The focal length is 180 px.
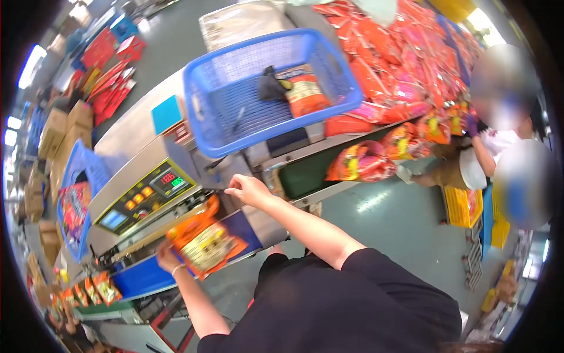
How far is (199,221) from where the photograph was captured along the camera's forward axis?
497 mm

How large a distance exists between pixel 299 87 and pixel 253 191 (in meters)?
0.473

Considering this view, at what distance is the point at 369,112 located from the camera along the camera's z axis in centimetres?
63.1

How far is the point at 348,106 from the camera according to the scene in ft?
1.719

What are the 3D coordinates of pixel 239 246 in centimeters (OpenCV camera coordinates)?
(-12.1, 20.1, 50.0)

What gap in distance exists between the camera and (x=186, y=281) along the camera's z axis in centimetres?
40.1

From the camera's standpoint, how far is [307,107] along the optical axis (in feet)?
2.144

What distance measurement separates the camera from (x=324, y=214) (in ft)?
4.526

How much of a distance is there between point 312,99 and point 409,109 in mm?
454

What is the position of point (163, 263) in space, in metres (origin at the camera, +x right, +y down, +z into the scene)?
(-0.377, 0.274, 0.445)

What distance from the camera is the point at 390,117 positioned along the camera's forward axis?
0.618m

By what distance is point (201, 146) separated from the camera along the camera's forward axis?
0.510 meters

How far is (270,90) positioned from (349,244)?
614 millimetres

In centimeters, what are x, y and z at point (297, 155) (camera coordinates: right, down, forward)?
(6.2, -8.6, 66.0)

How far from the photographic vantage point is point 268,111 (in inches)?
27.91

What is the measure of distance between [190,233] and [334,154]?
59.7 cm

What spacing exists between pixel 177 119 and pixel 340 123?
0.662 metres
